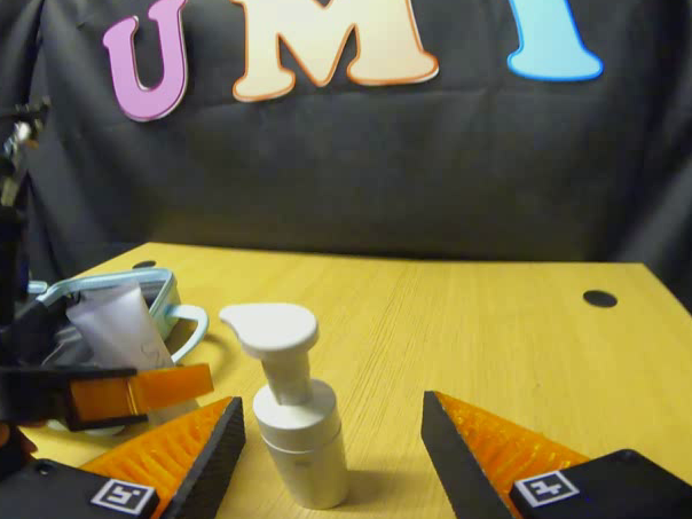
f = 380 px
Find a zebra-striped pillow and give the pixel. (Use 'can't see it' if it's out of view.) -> can't see it
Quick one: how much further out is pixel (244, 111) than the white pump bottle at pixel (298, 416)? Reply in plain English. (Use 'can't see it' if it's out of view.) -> Depth-wise, pixel (244, 111) exceeds the white pump bottle at pixel (298, 416) by 45.4 cm.
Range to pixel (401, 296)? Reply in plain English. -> Pixel (401, 296) lies at roughly 55.4 cm from the camera.
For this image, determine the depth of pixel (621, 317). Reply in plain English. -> Pixel (621, 317) lies at roughly 41.0 cm from the camera.
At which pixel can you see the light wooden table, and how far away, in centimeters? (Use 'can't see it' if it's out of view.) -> (516, 359), 38.0 cm
